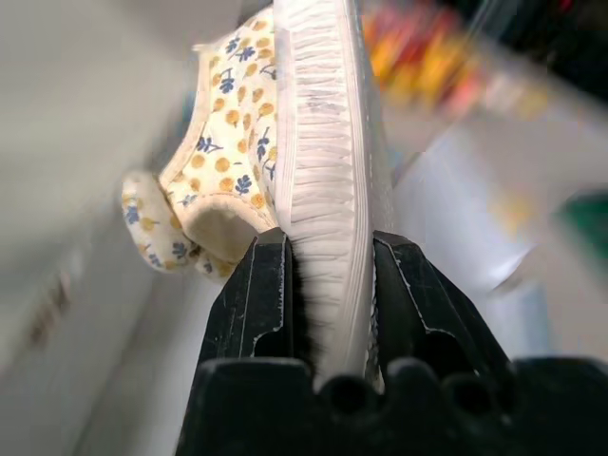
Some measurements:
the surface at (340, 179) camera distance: 97 millimeters
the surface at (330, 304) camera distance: 81 millimeters
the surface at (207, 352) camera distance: 61 millimeters
